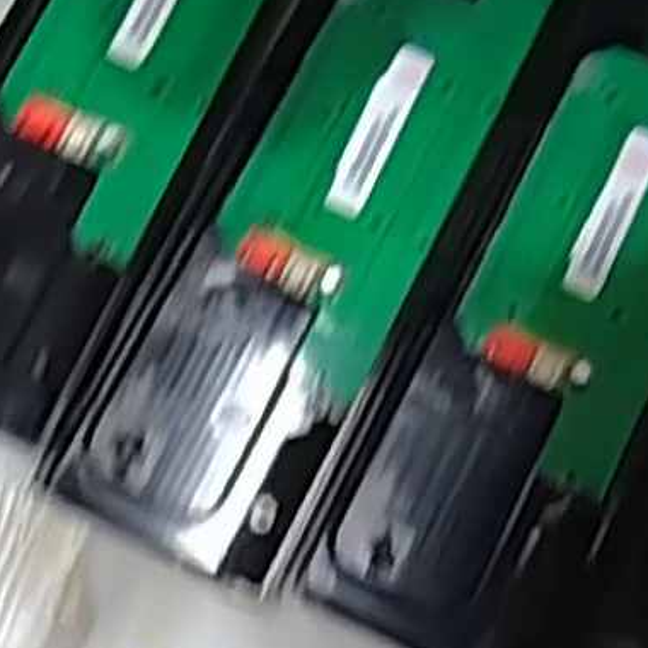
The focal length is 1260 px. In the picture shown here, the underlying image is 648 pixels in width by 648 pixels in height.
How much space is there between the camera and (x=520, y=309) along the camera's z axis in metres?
0.334

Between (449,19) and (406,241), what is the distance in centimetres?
6.6

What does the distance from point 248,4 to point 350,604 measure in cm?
16.6

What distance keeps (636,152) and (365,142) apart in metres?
0.074

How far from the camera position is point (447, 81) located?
0.348 m

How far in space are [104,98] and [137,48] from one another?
0.017 m

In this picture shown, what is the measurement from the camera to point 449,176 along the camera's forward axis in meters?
0.342

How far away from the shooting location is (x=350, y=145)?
343 millimetres

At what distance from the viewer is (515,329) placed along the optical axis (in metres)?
0.329

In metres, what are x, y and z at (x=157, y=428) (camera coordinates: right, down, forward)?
(-0.044, 0.028, 0.337)

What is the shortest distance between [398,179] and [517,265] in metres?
0.040

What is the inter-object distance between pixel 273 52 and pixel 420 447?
118mm

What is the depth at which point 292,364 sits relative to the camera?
0.335 metres

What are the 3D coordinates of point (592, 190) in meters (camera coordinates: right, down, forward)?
(0.073, -0.037, 0.340)

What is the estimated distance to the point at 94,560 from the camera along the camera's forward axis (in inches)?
12.87

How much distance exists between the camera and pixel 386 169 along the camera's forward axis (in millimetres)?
343

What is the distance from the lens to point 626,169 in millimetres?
340

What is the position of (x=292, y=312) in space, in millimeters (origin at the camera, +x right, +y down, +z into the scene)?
(-8, -3, 337)
